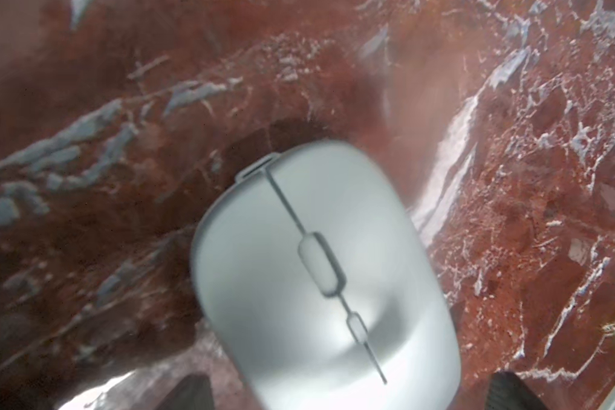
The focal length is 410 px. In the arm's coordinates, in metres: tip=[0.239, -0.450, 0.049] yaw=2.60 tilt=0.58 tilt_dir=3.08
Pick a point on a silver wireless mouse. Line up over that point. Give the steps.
Silver wireless mouse: at (318, 290)
Where the gripper would land: (336, 373)
Offset right in the image ~ -0.003 m
Offset up in the image ~ 0.021 m
Image right, in the arm's axes = (cos(yaw), sin(yaw)) = (cos(2.60), sin(2.60)) = (-0.857, 0.516)
Image up, in the arm's axes = (-sin(yaw), cos(yaw)) = (-0.516, -0.857)
Move = offset right * image right + offset up * image up = -0.003 * (-0.857, 0.516) + 0.021 * (-0.516, -0.857) = (-0.008, -0.020) m
Target = tip + move = (0.239, -0.450) + (-0.008, -0.020) = (0.231, -0.470) m
Length of the move = sqrt((-0.008)**2 + (-0.020)**2) = 0.022 m
Lined up already (within 0.02 m)? 0.022 >= 0.02, so no
